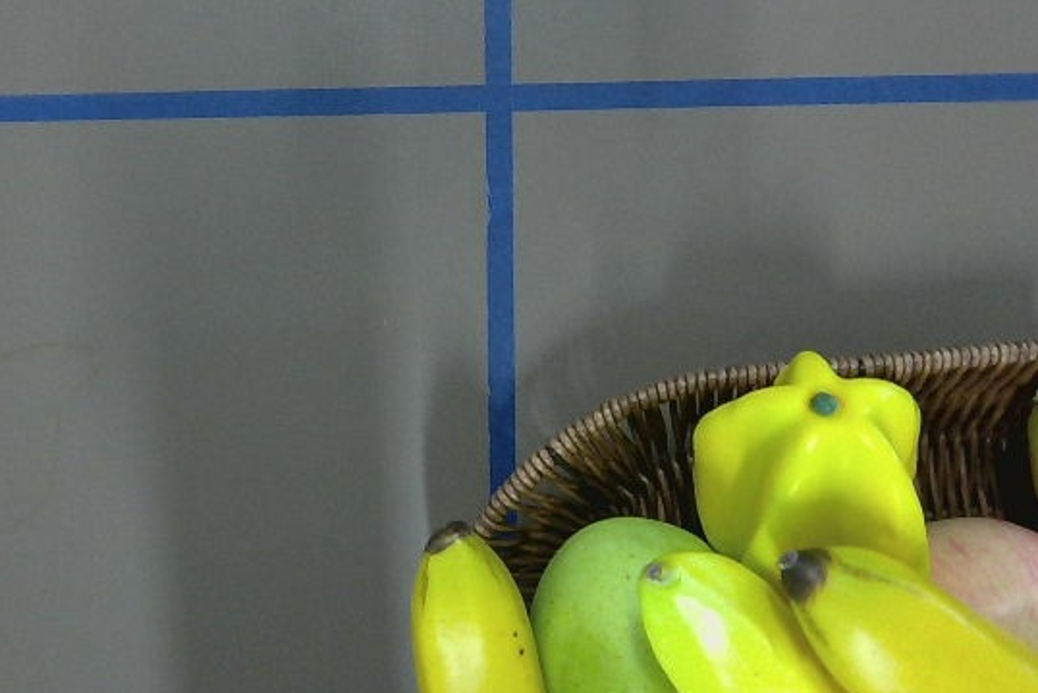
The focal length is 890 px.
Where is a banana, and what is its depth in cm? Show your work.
Location: (475, 655)
Endpoints: (411, 629), (525, 608)
Apparent size = √((525 - 411)² + (629 - 608)²) = 116 px
Real size ≈ 3.4 cm
Depth = focal length × real size / apparent size = 890 × 3.4 / 116 = 26.1 cm
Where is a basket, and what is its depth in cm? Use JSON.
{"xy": [622, 462], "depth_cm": 30.8}
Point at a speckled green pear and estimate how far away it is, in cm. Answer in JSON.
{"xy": [597, 655], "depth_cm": 26.1}
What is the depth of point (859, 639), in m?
0.21
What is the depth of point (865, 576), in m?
0.21
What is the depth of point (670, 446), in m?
0.31
